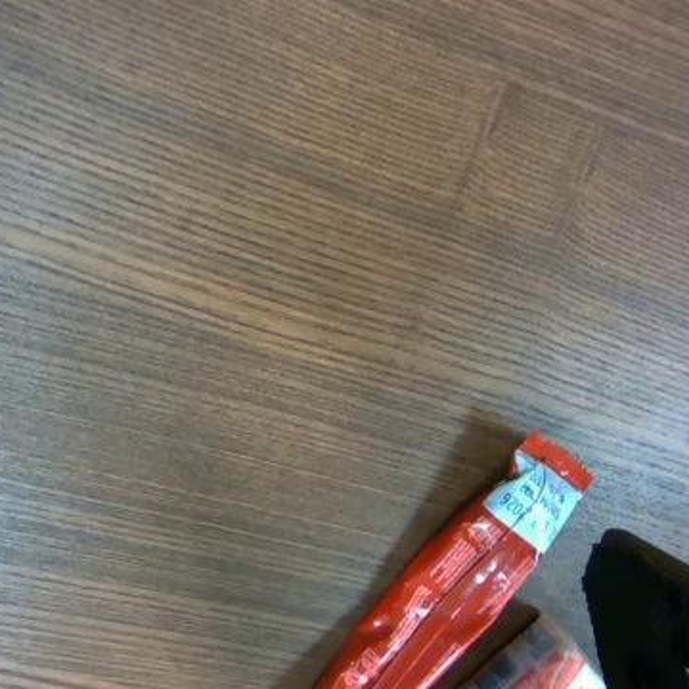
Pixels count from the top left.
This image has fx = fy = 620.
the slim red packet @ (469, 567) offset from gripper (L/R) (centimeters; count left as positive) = -5.9
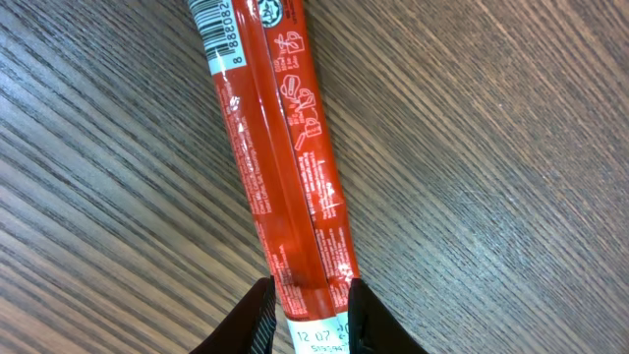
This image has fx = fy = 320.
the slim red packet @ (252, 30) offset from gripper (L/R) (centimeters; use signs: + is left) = +1.6
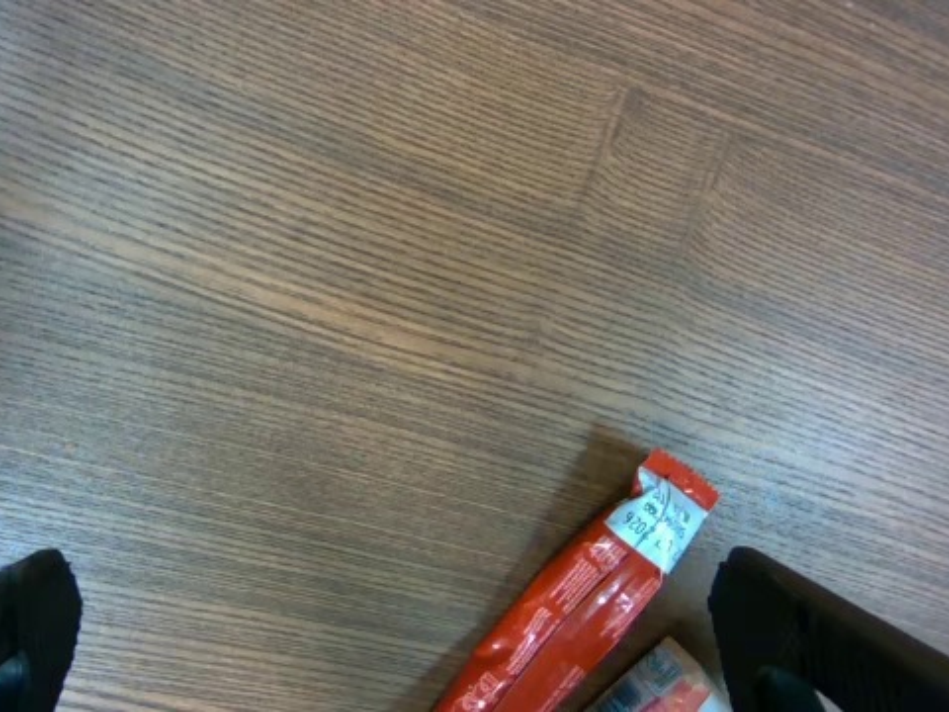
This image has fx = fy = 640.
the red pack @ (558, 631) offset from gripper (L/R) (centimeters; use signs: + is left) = -4.9
